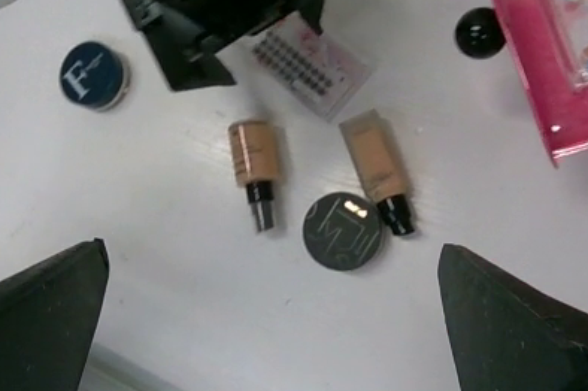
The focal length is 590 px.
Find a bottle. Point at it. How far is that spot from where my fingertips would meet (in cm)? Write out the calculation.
Where the fingertips would meet: pixel (269, 257), depth ≈ 14.9 cm
Bottle: pixel (257, 167), depth ≈ 47.5 cm
Forward = object depth − fingertip depth = 47.5 − 14.9 = 32.6 cm
Right of the fingertips ≈ -2.2 cm
Down from the fingertips ≈ -3.1 cm
Straight-line distance = √(forward² + right² + down²) = √(32.6² + (-2.2)² + (-3.1)²) = 32.8 cm
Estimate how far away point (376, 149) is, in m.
0.449
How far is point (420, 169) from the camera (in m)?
0.467
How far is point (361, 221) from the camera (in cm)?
45.0
